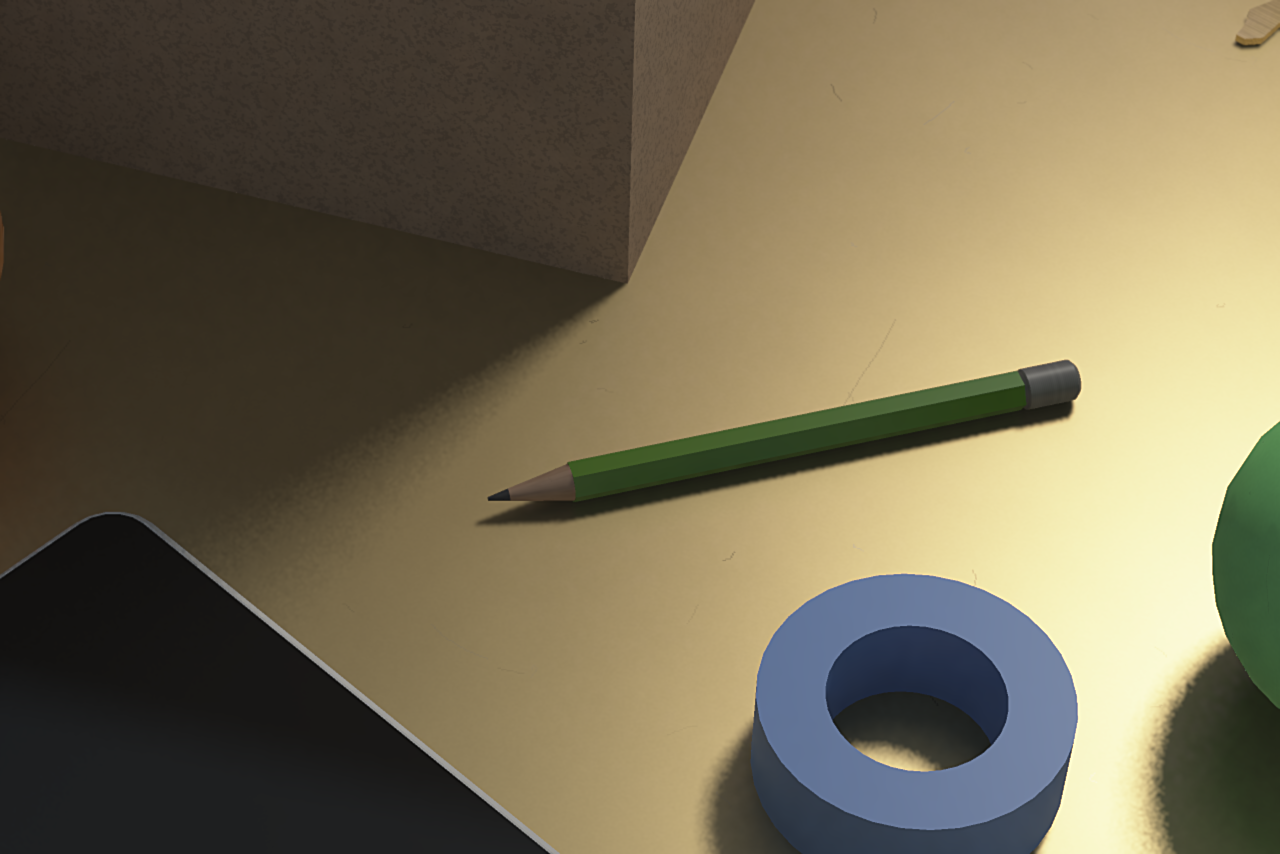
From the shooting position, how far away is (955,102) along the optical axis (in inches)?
25.62

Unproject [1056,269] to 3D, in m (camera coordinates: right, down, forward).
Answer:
(0.087, -0.033, 0.615)

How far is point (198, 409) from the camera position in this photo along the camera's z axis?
0.583 meters

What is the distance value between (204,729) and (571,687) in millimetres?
67

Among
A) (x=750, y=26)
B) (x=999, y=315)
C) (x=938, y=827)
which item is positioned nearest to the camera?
(x=938, y=827)

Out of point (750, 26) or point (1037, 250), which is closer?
point (1037, 250)

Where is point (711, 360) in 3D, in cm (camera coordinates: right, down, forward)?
(1.4, -1.3, 59.5)

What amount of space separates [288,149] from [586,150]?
0.221 ft

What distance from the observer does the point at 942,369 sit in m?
0.595

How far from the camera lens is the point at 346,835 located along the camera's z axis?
50.4 centimetres

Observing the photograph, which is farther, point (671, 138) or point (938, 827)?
point (671, 138)

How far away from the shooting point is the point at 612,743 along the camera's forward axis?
1.735 feet

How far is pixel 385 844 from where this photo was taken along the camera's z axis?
503 mm

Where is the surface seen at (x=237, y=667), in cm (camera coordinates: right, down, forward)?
(-7.2, 4.3, 52.8)

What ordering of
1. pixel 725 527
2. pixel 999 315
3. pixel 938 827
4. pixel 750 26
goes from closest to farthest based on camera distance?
1. pixel 938 827
2. pixel 725 527
3. pixel 999 315
4. pixel 750 26

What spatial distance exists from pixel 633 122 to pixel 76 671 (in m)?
0.153

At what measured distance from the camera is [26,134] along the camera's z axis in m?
0.633

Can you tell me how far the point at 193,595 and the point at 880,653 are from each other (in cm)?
12.6

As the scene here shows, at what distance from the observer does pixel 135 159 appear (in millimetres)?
628

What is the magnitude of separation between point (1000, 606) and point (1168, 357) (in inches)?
3.72

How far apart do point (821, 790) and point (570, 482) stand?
0.303 feet

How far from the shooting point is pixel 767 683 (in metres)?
0.515
